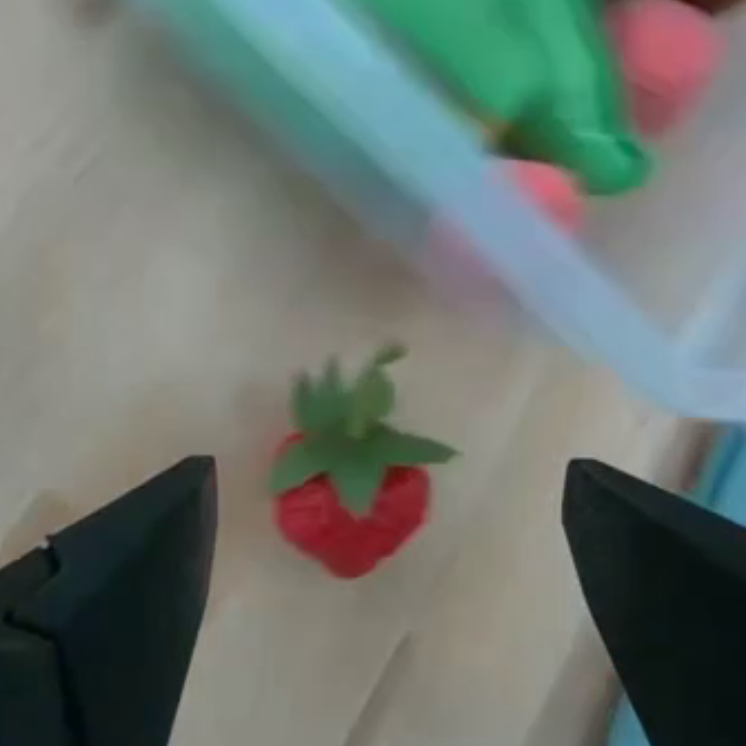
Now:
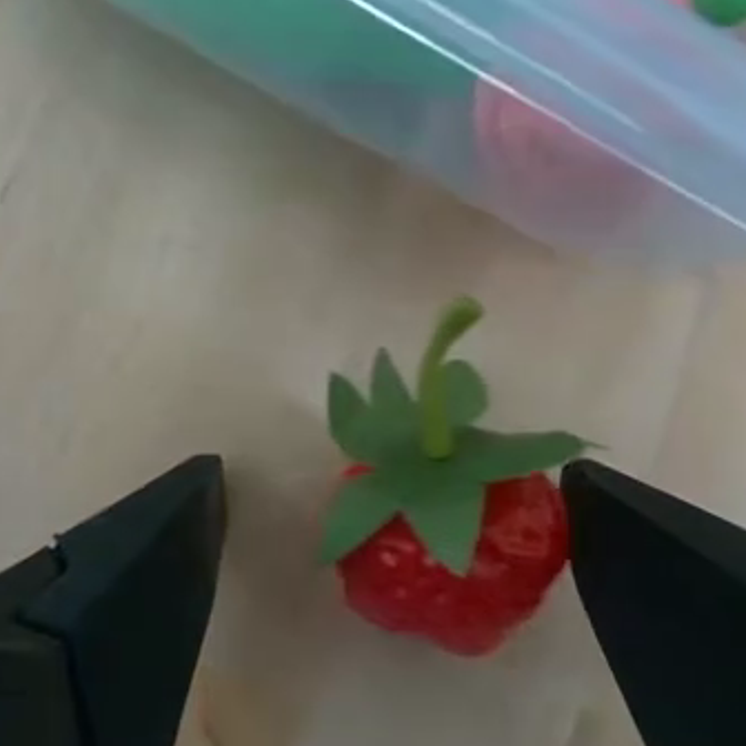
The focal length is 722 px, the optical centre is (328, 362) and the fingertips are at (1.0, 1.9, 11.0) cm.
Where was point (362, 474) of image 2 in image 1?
[301, 440]
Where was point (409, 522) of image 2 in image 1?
[330, 479]
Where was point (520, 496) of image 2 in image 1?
[407, 476]
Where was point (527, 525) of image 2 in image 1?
[407, 495]
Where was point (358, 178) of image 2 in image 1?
[333, 227]
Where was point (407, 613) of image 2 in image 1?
[316, 539]
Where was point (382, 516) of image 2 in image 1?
[313, 472]
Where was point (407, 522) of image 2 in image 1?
[328, 479]
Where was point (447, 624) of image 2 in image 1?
[339, 552]
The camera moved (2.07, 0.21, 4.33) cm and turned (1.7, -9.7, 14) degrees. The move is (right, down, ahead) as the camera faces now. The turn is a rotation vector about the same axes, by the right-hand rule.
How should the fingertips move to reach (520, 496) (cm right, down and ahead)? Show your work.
Same point in image 1: (407, 476)
Lens distortion: small
With the camera's turn undone = (407, 476) rotated by (-1.7, 9.7, -14) degrees = (563, 464)
Shift in x = 563 - 520 = 43 px
Pixels from centre = 563 - 328 = 235 px
Depth = (focal length * move right - pixels from centre * move ahead) / shift = (722 * 2.07 - 235 * 4.33) / 43 = (1494.54 - 1017.55) / 43 = 476.99 / 43 = 11.1 cm
Right of the camera = (x - centre x) * depth / focal length = (520 - 328) * 11.1 / 722 = 3.0 cm
Down from the camera = (y - centre y) * depth / focal length = (496 - 362) * 11.1 / 722 = 2.1 cm
From the fingertips = (right, down, depth) - fingertips = (3.0, 2.1, 11.1) - (1.0, 1.9, 11.0) = (2.0, 0.2, 0.1) cm
Between the fingers? yes
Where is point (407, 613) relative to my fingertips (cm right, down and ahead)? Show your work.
Same point in image 1: (316, 539)
Lens distortion: small
With the camera's turn undone = (316, 539) rotated by (-1.7, 9.7, -14) degrees = (486, 547)
Shift in x = 486 - 407 = 79 px
Pixels from centre = 486 - 328 = 158 px
Depth = (focal length * move right - pixels from centre * move ahead) / shift = (722 * 2.07 - 158 * 4.33) / 79 = (1494.54 - 684.14) / 79 = 810.4 / 79 = 10.3 cm
Right of the camera = (x - centre x) * depth / focal length = (407 - 328) * 10.3 / 722 = 1.1 cm
Down from the camera = (y - centre y) * depth / focal length = (613 - 362) * 10.3 / 722 = 3.6 cm
From the fingertips = (right, down, depth) - fingertips = (1.1, 3.6, 10.3) - (1.0, 1.9, 11.0) = (0.1, 1.7, -0.7) cm
Between the fingers? maybe
